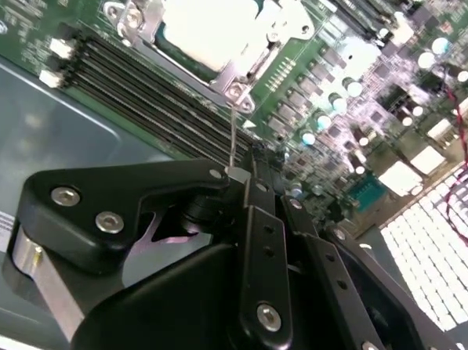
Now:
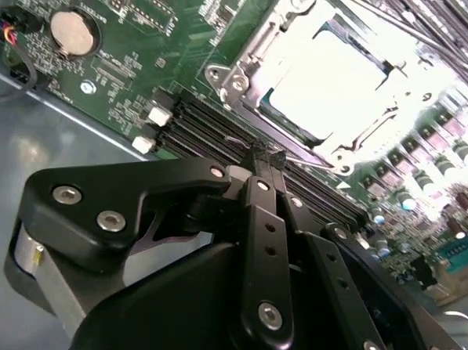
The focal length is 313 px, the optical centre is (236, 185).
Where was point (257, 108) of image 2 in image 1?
[154, 43]
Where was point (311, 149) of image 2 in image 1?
[210, 85]
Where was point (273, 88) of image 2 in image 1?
[164, 22]
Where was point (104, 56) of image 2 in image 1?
out of view
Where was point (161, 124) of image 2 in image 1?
[63, 57]
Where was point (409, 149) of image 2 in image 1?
[298, 82]
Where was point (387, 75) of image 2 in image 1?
[261, 4]
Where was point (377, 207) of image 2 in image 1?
[284, 146]
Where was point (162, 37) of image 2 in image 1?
out of view
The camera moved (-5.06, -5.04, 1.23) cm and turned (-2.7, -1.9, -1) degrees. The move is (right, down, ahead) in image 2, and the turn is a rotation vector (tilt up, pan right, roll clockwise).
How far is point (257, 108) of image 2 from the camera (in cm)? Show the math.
Same point in image 1: (154, 43)
Lens distortion: small
With the camera's turn undone = (154, 43) rotated by (2.7, 1.9, 1) degrees = (166, 25)
Parallax in x = 166 - 257 = -91 px
Pixels from centre = 166 - 236 = -70 px
Depth = (focal length * move right - pixels from centre * move ahead) / parallax = (313 * (-5.06) - (-70) * 1.23) / (-91) = (-1583.78 - (-86.1)) / (-91) = -1497.68 / (-91) = 16.5 cm
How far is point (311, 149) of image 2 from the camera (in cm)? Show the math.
Same point in image 1: (210, 85)
Lens distortion: small
With the camera's turn undone = (210, 85) rotated by (2.7, 1.9, 1) degrees = (222, 68)
Parallax in x = 222 - 311 = -89 px
Pixels from centre = 222 - 236 = -14 px
Depth = (focal length * move right - pixels from centre * move ahead) / parallax = (313 * (-5.06) - (-14) * 1.23) / (-89) = (-1583.78 - (-17.22)) / (-89) = -1566.56 / (-89) = 17.6 cm
